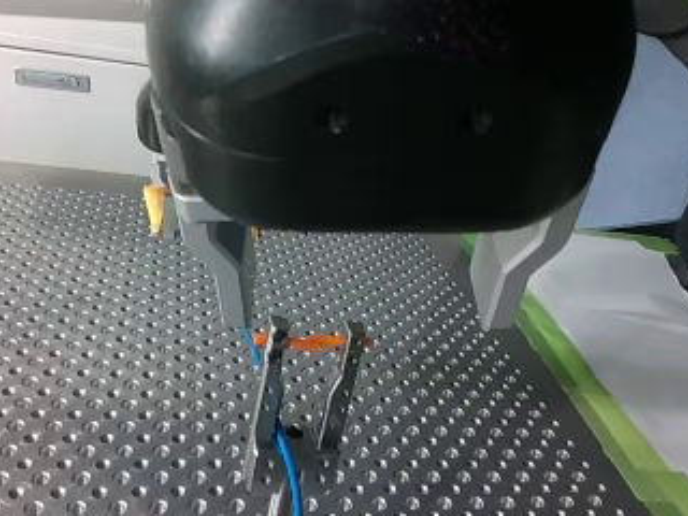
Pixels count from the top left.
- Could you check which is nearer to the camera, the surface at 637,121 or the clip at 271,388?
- The clip at 271,388.
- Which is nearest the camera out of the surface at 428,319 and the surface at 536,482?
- The surface at 536,482.
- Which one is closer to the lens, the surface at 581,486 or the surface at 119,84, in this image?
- The surface at 581,486.
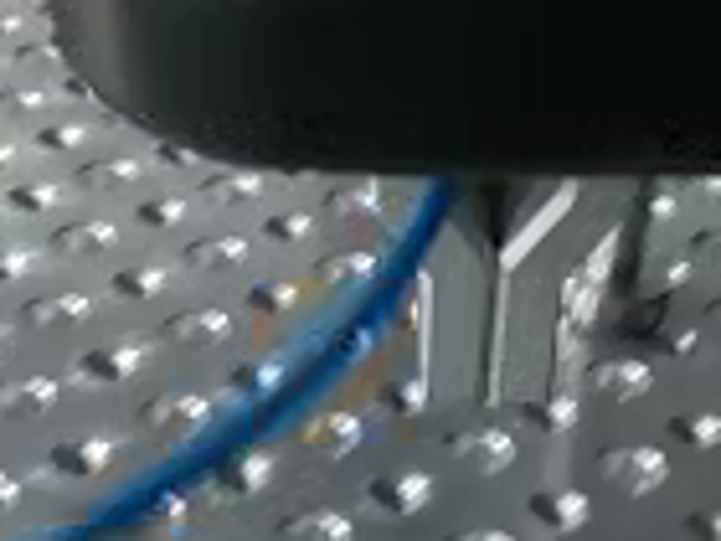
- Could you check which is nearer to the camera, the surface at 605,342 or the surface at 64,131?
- The surface at 605,342.
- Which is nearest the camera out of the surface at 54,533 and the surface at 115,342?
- The surface at 54,533.
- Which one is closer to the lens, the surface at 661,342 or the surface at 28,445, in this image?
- The surface at 28,445.
